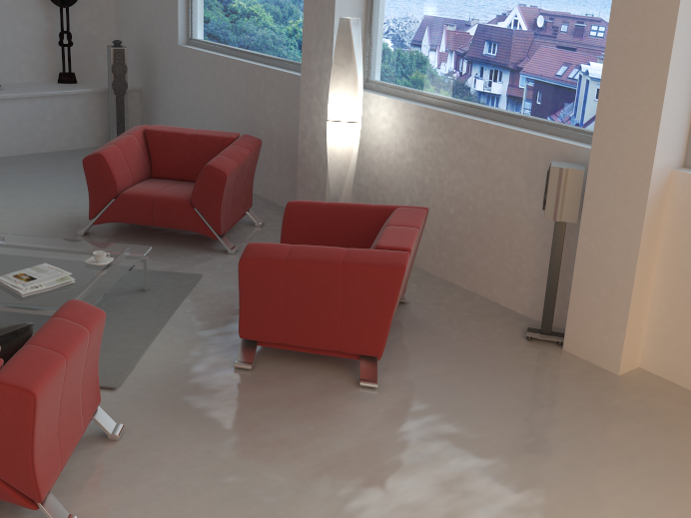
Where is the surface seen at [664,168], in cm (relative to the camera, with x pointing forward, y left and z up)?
(479, -172, 49)

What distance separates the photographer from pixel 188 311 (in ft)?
18.5

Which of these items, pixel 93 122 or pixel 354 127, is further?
pixel 93 122

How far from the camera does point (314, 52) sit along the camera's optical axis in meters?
6.83

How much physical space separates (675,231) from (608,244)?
1.18 feet

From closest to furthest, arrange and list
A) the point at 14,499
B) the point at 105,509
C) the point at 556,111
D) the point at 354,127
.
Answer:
the point at 14,499 < the point at 105,509 < the point at 556,111 < the point at 354,127

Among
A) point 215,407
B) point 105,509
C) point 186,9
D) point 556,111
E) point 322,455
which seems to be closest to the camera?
point 105,509

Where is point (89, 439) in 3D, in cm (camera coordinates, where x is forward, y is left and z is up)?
(421, 121, -85)

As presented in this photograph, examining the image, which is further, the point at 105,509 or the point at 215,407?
the point at 215,407

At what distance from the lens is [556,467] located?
13.8 ft

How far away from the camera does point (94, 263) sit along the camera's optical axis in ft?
18.0

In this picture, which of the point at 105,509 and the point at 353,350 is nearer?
the point at 105,509

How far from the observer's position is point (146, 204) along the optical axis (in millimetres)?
6640

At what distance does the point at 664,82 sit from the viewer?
4.57m

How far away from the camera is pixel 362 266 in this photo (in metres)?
4.67

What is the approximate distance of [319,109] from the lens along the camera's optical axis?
6909mm

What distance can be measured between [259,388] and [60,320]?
1303 mm

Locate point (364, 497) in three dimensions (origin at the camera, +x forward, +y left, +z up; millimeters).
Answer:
(3903, -84, -1037)

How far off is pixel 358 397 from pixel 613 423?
1.32m

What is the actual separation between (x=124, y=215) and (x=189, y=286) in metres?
1.07

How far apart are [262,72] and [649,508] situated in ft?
17.0

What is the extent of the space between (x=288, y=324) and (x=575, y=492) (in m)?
1.76

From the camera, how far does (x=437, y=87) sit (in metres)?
6.31
